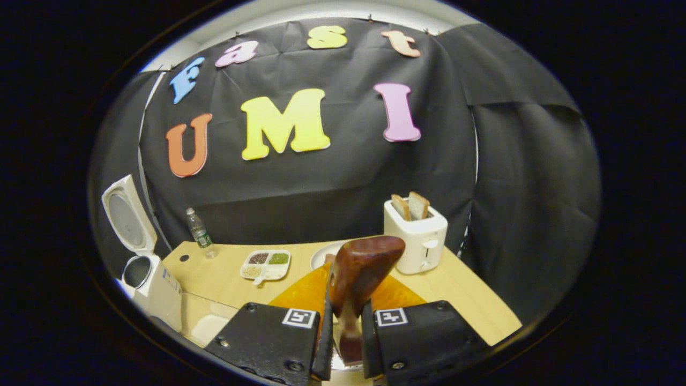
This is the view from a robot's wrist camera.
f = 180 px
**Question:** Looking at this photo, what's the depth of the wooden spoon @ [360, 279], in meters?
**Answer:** 0.068 meters, roughly.

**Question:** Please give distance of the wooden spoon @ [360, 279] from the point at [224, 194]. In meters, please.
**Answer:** Roughly 0.725 meters.

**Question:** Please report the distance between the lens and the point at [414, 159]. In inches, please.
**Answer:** Around 26.3 inches.

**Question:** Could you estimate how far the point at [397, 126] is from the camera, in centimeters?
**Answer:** Estimated at 62.3 centimeters.

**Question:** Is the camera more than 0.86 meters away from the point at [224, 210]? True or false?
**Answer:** False

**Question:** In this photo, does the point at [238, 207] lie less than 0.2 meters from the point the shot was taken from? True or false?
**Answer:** False

